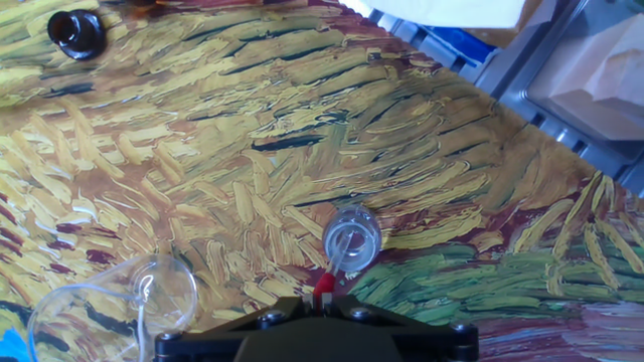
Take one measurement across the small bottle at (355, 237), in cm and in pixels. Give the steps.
Actual span ≈ 4.2 cm
Opposite edges: (324, 243), (381, 233)
Span in pixels = √((381 - 324)² + (243 - 233)²) = 58 px
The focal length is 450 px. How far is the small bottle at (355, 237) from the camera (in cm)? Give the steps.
Distance = focal length × actual span / span in pixels = 450 × 4.2 / 58 = 32.6 cm
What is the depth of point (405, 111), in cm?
38.4
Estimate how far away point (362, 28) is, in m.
0.384
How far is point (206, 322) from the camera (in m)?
0.414
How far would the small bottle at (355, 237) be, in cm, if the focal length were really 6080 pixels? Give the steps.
Distance = focal length × actual span / span in pixels = 6080 × 4.2 / 58 = 440.3 cm
